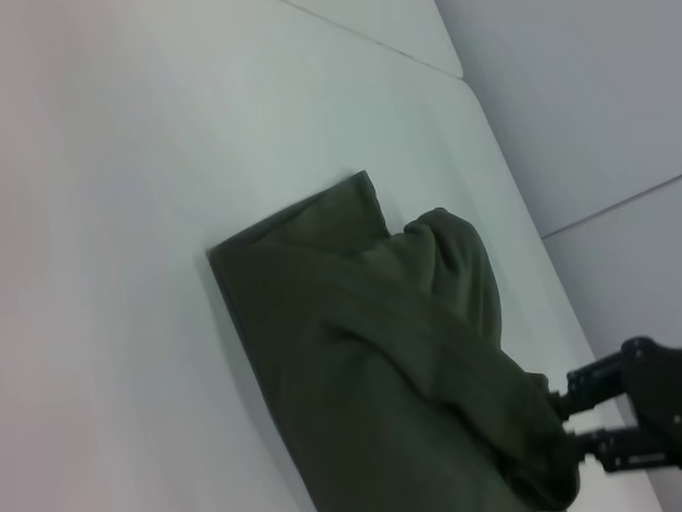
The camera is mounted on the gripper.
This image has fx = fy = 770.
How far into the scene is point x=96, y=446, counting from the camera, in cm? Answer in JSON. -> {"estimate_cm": 27.9}
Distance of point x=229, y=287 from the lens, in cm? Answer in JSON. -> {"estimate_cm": 36.4}
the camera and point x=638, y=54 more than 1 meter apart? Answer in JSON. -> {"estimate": false}
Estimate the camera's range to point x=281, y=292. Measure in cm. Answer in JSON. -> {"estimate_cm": 38.0}
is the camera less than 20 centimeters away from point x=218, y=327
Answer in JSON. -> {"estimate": false}
